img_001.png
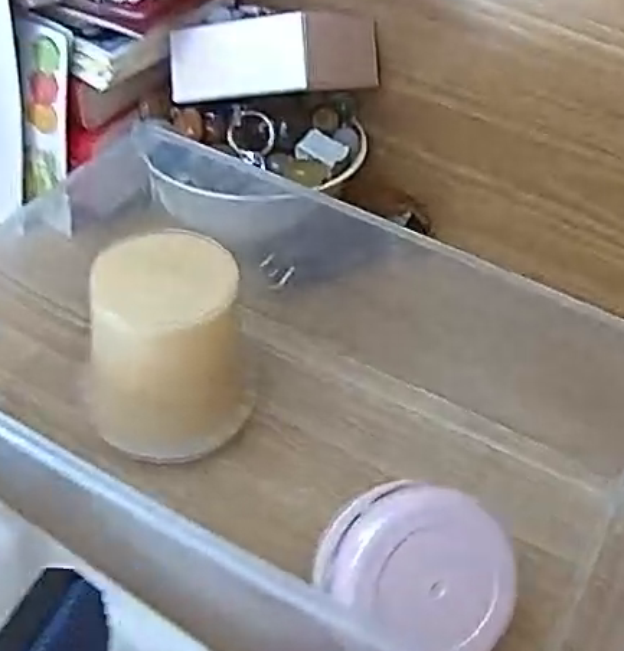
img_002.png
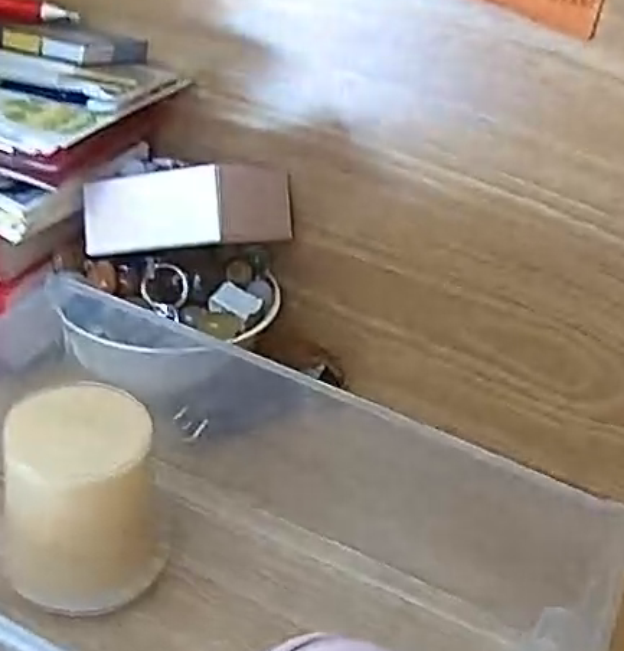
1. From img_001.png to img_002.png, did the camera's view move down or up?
Up.
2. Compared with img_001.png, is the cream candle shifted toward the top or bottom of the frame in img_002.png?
Bottom.
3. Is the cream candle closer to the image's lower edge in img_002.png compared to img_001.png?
Yes.
